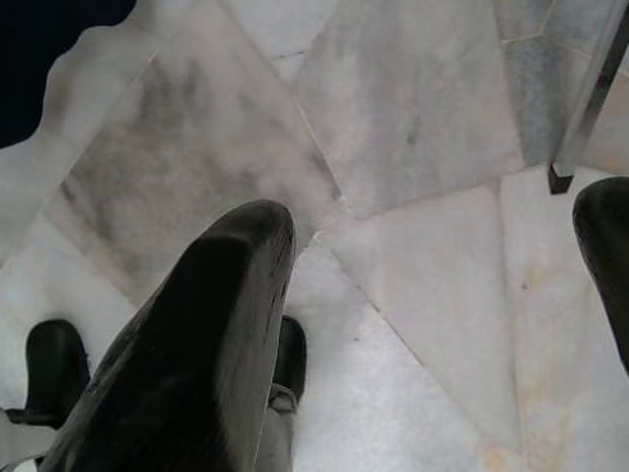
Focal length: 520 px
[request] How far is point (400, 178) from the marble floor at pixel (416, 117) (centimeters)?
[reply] I'd say 8 centimeters.
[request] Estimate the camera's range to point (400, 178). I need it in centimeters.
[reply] Around 64 centimeters.
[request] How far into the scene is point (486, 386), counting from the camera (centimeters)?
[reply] Somewhere near 62 centimeters.
